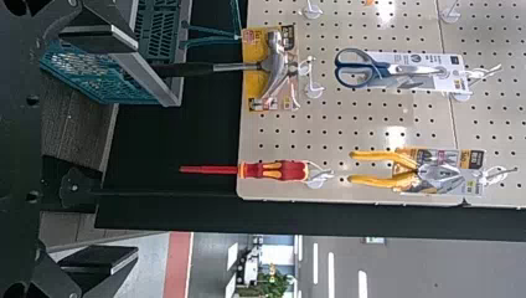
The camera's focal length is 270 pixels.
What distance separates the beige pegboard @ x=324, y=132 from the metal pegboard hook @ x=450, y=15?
0.371 meters
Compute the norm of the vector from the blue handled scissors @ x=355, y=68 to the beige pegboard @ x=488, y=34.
0.338 meters
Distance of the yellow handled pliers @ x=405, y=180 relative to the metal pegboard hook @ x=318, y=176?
0.138 meters
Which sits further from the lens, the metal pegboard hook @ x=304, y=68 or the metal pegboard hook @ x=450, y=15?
The metal pegboard hook @ x=450, y=15
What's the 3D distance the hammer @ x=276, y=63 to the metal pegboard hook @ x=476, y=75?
0.334 meters
